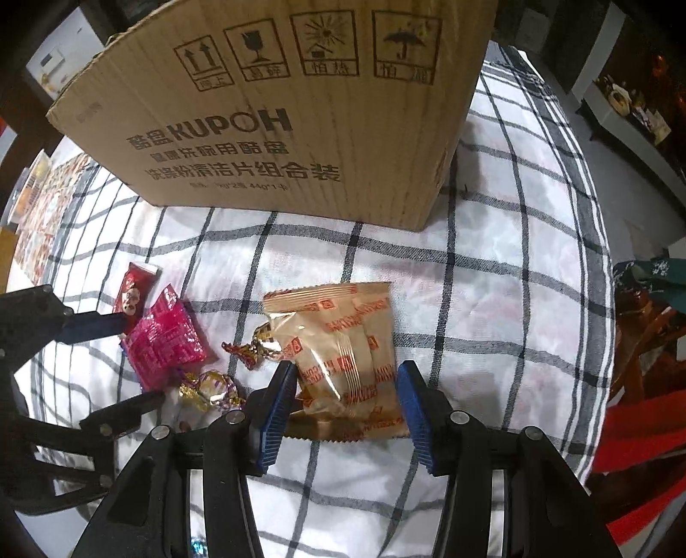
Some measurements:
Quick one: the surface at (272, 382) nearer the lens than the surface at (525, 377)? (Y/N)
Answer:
Y
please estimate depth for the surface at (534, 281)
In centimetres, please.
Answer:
14.5cm
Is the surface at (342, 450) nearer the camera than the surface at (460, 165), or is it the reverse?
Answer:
the surface at (342, 450)
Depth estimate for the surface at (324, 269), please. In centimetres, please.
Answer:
15.9cm
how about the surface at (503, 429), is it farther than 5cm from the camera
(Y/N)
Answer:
Y
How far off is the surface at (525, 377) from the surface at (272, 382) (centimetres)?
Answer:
14.6cm
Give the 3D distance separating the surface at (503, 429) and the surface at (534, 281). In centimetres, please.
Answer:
9.7cm
